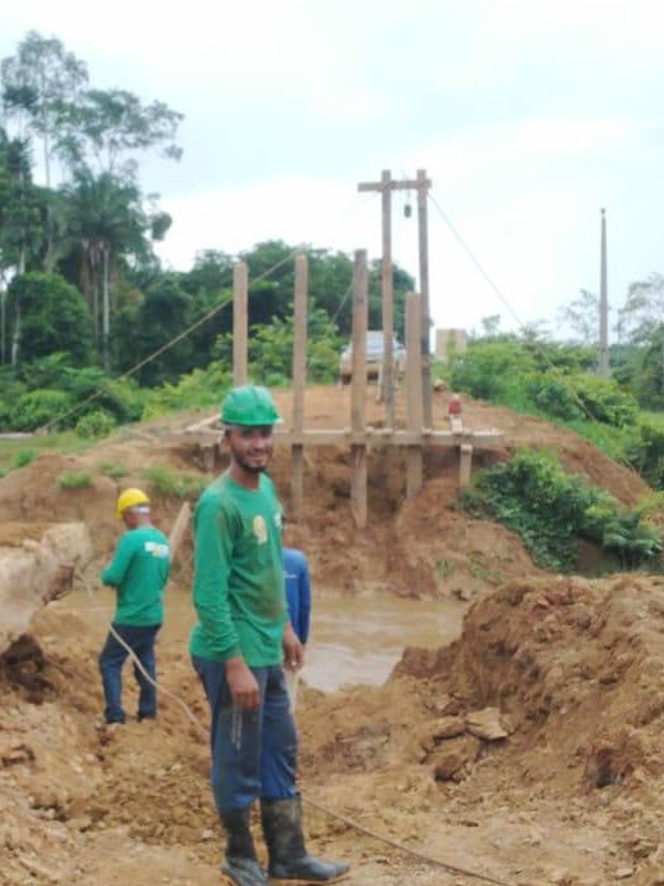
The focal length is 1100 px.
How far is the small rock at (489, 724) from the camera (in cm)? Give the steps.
Opposite edges: (465, 724), (504, 724)
Real span ≈ 21.6 cm
Span in the image = 504 - 465 = 39 px
Distance from the camera = focal length × real span / span in the image = 1100 × 21.6 / 39 = 609.2 cm
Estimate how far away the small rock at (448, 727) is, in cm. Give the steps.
Opposite edges: (430, 733), (465, 722)
Real span ≈ 20.5 cm
Span in the image = √((465 - 430)² + (733 - 722)²) = 37 px
Distance from the camera = focal length × real span / span in the image = 1100 × 20.5 / 37 = 609.5 cm
